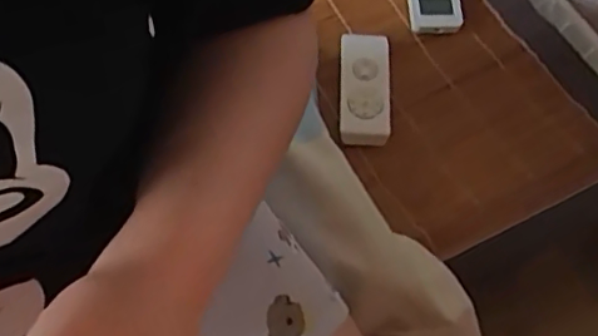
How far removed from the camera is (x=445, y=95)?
69.3cm

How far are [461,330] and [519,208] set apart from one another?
12.5cm

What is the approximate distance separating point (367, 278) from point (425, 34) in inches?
11.29

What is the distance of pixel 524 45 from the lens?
70.7 cm

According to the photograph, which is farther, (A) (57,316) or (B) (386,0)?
(B) (386,0)

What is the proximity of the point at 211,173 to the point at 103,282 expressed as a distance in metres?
0.08

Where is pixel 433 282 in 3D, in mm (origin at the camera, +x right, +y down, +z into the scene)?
(111, 95, 582)

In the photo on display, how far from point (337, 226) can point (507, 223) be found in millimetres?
160

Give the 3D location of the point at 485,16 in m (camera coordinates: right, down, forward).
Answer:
(0.191, -0.155, 0.713)

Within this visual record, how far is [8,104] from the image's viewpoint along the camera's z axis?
0.25 m

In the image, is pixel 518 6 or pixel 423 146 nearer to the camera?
pixel 423 146

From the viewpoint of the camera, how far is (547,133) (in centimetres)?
67.3

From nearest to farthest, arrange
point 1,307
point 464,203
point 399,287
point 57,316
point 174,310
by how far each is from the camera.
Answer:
1. point 57,316
2. point 174,310
3. point 1,307
4. point 399,287
5. point 464,203

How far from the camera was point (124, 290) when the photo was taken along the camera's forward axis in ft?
0.84

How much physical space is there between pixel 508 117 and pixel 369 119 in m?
0.14

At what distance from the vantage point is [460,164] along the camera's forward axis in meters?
0.67

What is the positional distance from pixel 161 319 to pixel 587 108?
1.806ft

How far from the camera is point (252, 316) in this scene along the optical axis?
45.9 cm

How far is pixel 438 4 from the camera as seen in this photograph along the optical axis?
72.8 centimetres

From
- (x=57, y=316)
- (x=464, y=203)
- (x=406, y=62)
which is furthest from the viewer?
(x=406, y=62)

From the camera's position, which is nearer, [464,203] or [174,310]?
[174,310]

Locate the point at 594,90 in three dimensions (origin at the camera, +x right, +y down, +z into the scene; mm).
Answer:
(297, -78, 703)

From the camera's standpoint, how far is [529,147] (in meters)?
0.67
